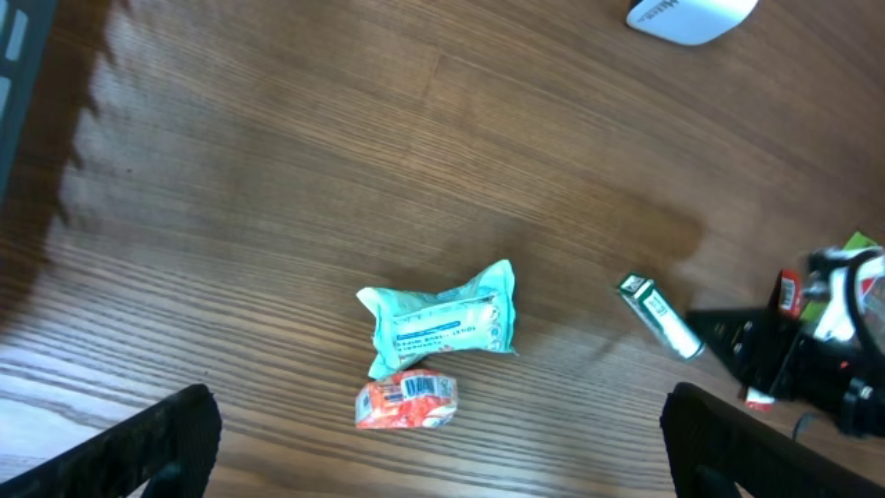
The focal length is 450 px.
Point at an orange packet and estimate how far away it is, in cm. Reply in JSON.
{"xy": [404, 401], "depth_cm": 32.8}
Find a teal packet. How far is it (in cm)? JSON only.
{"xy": [459, 318], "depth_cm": 33.6}
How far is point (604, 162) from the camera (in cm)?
40.6
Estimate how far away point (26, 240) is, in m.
0.29
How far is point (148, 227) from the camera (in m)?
0.31
